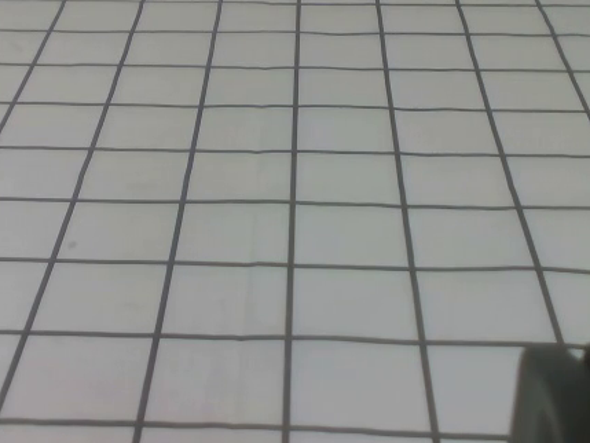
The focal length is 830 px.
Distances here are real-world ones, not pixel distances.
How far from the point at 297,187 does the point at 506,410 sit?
0.137 metres

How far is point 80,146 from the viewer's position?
1.277 feet

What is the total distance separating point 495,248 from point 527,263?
1.4 centimetres

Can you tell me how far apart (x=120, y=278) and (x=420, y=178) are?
0.140 meters

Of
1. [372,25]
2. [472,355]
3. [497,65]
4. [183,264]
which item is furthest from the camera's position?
[372,25]

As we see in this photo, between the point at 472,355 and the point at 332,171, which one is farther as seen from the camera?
the point at 332,171

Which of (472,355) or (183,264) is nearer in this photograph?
(472,355)

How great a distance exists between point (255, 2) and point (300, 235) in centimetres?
22.0

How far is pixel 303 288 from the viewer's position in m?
0.316

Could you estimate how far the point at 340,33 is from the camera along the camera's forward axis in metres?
0.478

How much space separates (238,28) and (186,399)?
0.884ft

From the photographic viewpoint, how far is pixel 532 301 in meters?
0.313

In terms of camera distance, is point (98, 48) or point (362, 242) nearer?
point (362, 242)

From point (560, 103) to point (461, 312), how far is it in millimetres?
161

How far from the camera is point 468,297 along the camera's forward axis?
314mm

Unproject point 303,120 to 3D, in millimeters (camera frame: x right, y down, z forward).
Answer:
(4, -50, 408)

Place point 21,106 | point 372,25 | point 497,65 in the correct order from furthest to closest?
point 372,25 → point 497,65 → point 21,106

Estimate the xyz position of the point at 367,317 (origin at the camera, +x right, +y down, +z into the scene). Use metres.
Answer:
(0.027, 0.035, 0.305)

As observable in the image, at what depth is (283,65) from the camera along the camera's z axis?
1.474 ft

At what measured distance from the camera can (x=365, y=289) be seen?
0.316m

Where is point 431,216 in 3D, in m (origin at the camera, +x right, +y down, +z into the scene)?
(0.057, -0.002, 0.351)

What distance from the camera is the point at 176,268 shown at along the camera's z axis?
0.324 m

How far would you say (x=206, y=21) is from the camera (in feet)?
1.603
